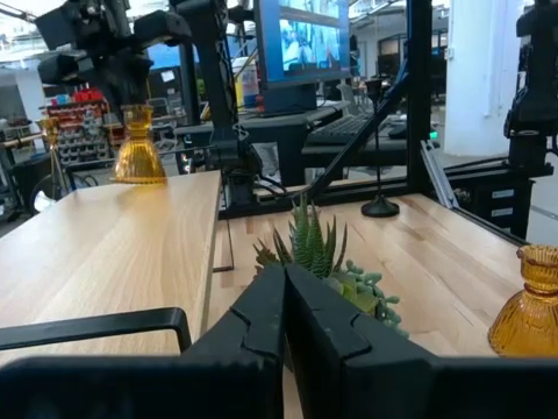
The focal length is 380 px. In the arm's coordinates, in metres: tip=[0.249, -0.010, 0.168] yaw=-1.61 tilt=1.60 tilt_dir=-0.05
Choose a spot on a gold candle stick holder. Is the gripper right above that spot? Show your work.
Gold candle stick holder: pixel (534, 331)
Where the gripper would land: (296, 391)
Gap right in the image: about 0.199 m
Gap up in the image: about 0.155 m
Image right, in the arm's axes = (cos(yaw), sin(yaw)) = (cos(-1.61), sin(-1.61)) = (-0.039, -0.999)
Image up, in the arm's axes = (-sin(yaw), cos(yaw)) = (0.999, -0.039)
Move = gap right * image right + gap up * image up = 0.199 * (-0.039, -0.999) + 0.155 * (0.999, -0.039) = (0.147, -0.205) m
New position = tip + move = (0.249, -0.010) + (0.147, -0.205) = (0.396, -0.215) m
Distance to move = sqrt(0.147^2 + (-0.205)^2) = 0.252 m
Lined up (within 0.02 m)? 0.252 >= 0.02, so no
